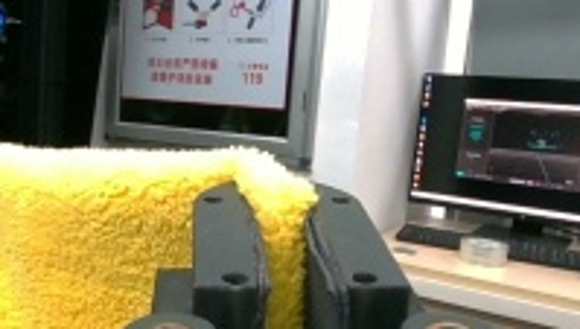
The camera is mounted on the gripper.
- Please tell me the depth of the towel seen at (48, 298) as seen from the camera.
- 0.14 m
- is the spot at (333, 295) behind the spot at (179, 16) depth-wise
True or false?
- false
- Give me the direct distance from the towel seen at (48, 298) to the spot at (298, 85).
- 1.38 m
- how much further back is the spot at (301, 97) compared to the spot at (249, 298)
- 1.42 m
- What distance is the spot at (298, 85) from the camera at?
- 1.50 m
